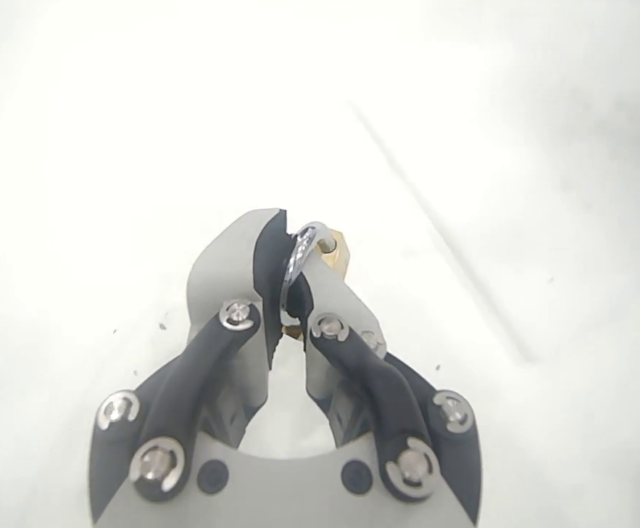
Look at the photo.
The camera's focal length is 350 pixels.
The spot at (171, 184) appears at a camera distance of 0.199 m.
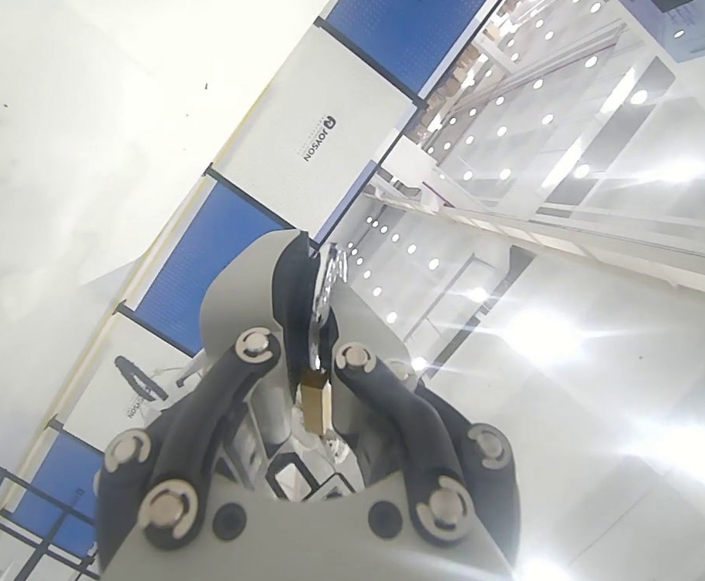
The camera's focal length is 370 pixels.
The spot at (616, 487) appears at a camera distance of 3.974 m.
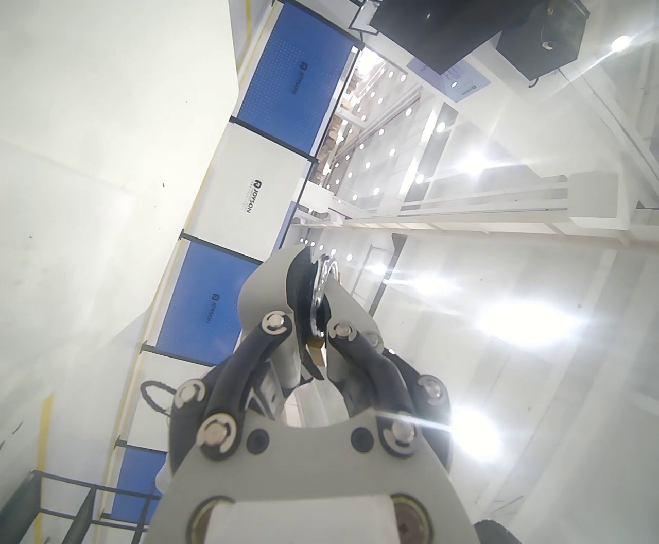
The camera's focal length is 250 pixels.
The spot at (541, 295) appears at a camera distance of 3.403 m.
